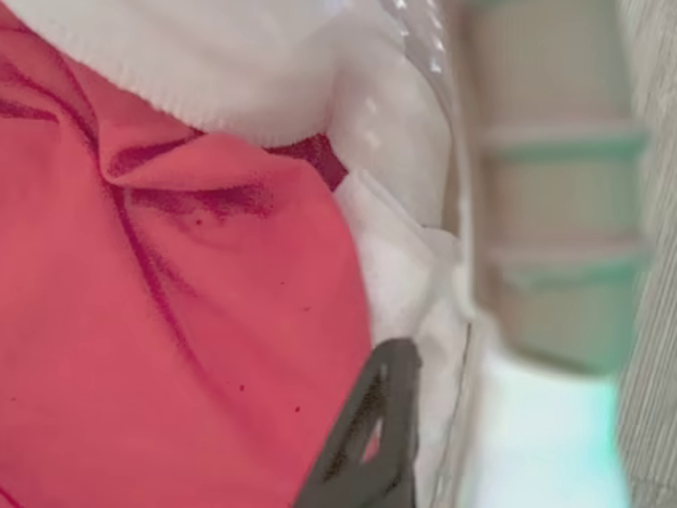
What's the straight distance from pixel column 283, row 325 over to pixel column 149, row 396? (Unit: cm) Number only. 3.0
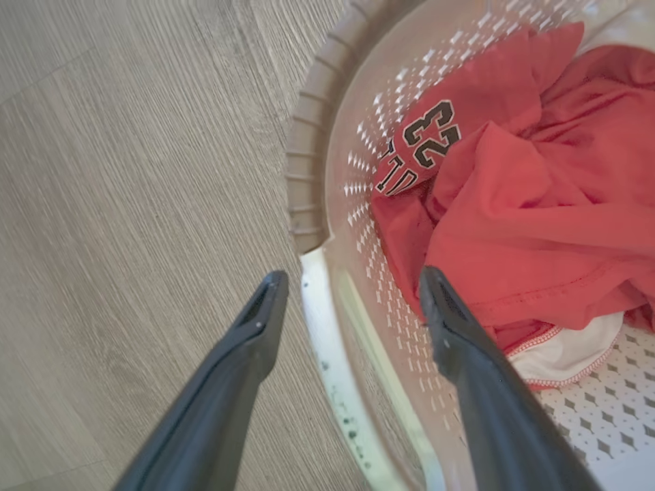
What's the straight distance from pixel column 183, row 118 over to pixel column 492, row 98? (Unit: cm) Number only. 22.8
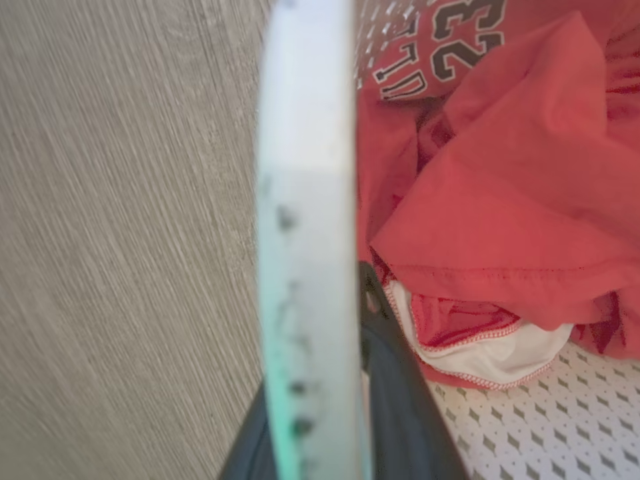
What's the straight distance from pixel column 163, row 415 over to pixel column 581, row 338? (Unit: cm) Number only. 27.3
